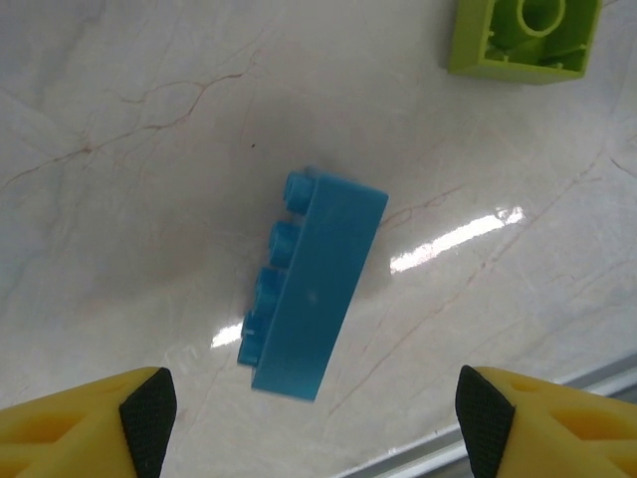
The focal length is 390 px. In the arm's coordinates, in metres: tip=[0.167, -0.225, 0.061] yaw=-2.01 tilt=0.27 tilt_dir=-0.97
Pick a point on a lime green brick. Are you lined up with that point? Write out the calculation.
Lime green brick: pixel (503, 32)
Spot straight below the gripper: (307, 354)
Offset right in the picture ≈ 0.057 m
Offset up in the picture ≈ 0.088 m
Picture right, in the arm's axes = (cos(yaw), sin(yaw)) = (cos(-2.01), sin(-2.01)) = (-0.425, -0.905)
Picture up, in the arm's axes = (-sin(yaw), cos(yaw)) = (0.905, -0.425)
Move = offset right * picture right + offset up * picture up = 0.057 * (-0.425, -0.905) + 0.088 * (0.905, -0.425) = (0.055, -0.089) m
Goal = tip + move = (0.167, -0.225) + (0.055, -0.089) = (0.222, -0.314) m
Distance to move = sqrt(0.055^2 + (-0.089)^2) = 0.105 m
Lined up (within 0.02 m)? 0.105 >= 0.02, so no
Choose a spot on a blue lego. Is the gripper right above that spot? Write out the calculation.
Blue lego: pixel (319, 251)
Spot straight below the gripper: (307, 354)
Offset right in the picture ≈ 0.003 m
Offset up in the picture ≈ 0.030 m
Picture right, in the arm's axes = (cos(yaw), sin(yaw)) = (cos(-2.01), sin(-2.01)) = (-0.425, -0.905)
Picture up, in the arm's axes = (-sin(yaw), cos(yaw)) = (0.905, -0.425)
Move = offset right * picture right + offset up * picture up = 0.003 * (-0.425, -0.905) + 0.030 * (0.905, -0.425) = (0.026, -0.015) m
Goal = tip + move = (0.167, -0.225) + (0.026, -0.015) = (0.193, -0.240) m
Distance to move = sqrt(0.026^2 + (-0.015)^2) = 0.030 m
Lined up (within 0.02 m)? 0.030 >= 0.02, so no
